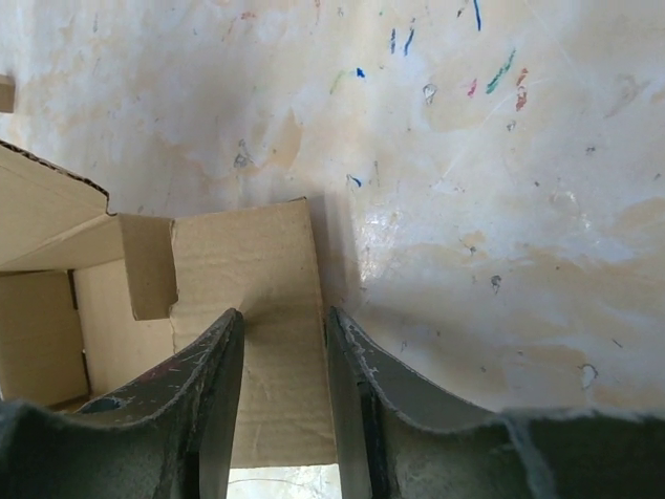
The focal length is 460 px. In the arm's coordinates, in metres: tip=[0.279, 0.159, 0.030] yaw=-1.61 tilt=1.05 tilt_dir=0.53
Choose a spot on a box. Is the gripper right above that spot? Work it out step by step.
Box: at (109, 285)
Going straight down, the gripper lands at: (285, 317)
Offset right in the image: about -0.161 m
Offset up in the image: about -0.005 m, after correcting for the viewing angle (in raw pixels, the point is above the landing spot)
Image right, in the arm's axes = (cos(yaw), sin(yaw)) = (cos(-1.61), sin(-1.61)) = (-0.039, -0.999)
Image up, in the arm's axes = (-sin(yaw), cos(yaw)) = (0.999, -0.039)
Move = offset right * image right + offset up * image up = -0.161 * (-0.039, -0.999) + (-0.005) * (0.999, -0.039) = (0.001, 0.161) m
Goal = tip + move = (0.279, 0.159) + (0.001, 0.161) = (0.280, 0.320) m
Length of the move = sqrt(0.001^2 + 0.161^2) = 0.161 m
Lined up (within 0.02 m)? 0.161 >= 0.02, so no
